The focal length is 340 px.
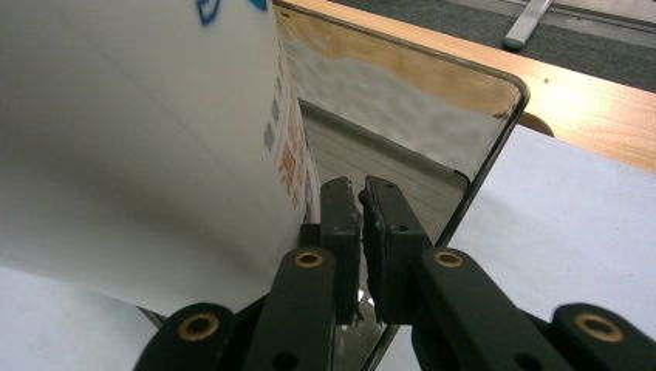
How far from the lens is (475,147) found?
17.9 cm

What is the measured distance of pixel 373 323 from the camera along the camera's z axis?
0.536 ft

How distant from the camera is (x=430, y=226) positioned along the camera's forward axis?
0.188 m

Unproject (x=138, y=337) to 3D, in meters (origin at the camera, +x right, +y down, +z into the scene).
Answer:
(-0.098, 0.080, 0.174)

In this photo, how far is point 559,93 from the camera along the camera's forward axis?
25.6 cm

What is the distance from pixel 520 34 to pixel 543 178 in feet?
4.013

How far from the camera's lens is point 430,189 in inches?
7.83

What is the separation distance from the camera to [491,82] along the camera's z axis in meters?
0.147

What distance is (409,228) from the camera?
0.079 meters

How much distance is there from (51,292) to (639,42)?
5.310 ft

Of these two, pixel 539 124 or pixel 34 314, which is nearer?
pixel 34 314

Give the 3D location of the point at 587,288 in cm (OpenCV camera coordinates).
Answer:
(12.7, 5.1, 16.3)

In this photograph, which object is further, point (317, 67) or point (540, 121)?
point (540, 121)

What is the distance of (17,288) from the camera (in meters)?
0.197

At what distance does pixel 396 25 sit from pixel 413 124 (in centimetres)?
16.7

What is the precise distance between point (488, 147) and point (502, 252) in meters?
0.056

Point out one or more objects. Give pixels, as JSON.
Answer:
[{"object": "white bottle", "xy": [130, 146]}, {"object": "clear wall", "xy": [401, 116]}]

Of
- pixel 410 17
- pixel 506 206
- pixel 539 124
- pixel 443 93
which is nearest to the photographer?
pixel 443 93
